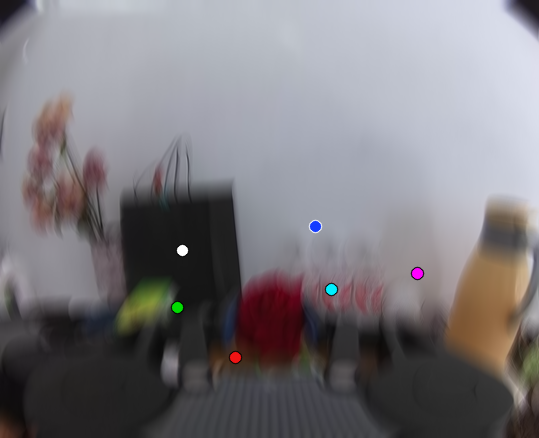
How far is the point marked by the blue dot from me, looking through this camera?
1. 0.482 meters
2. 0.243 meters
1
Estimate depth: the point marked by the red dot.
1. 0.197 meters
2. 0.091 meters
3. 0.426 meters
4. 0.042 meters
3
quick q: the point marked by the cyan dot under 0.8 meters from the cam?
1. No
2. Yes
2
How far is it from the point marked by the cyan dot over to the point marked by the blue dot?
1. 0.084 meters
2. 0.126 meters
2
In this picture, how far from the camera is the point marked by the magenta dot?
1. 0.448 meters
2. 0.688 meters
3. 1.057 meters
1
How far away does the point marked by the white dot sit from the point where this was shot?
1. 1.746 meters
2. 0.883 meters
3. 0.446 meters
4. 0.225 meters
3
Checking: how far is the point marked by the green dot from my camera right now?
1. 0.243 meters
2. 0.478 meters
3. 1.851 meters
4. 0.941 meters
2
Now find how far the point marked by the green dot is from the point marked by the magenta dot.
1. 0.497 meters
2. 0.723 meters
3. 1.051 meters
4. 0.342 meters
1
